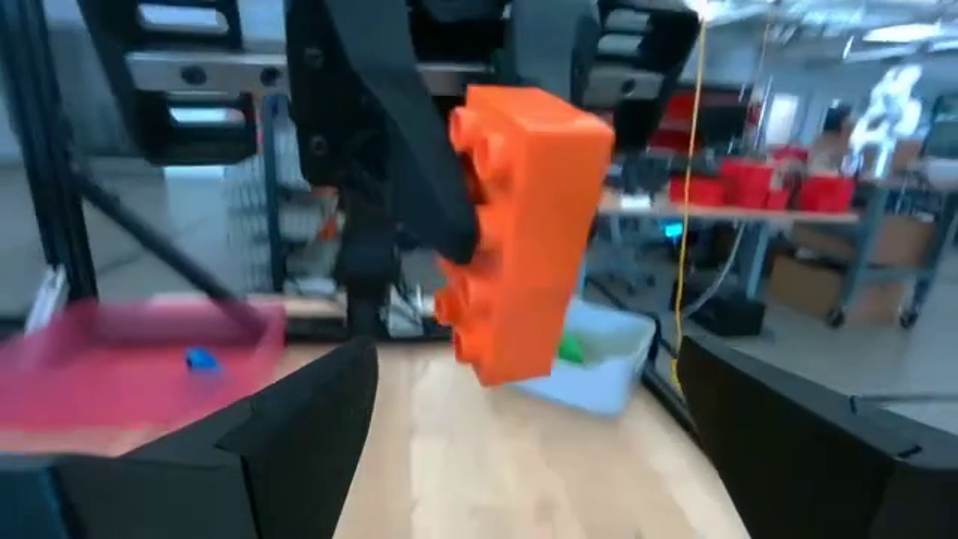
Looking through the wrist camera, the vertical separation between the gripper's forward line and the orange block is 4.6 centimetres up.
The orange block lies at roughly 9.2 centimetres from the camera.
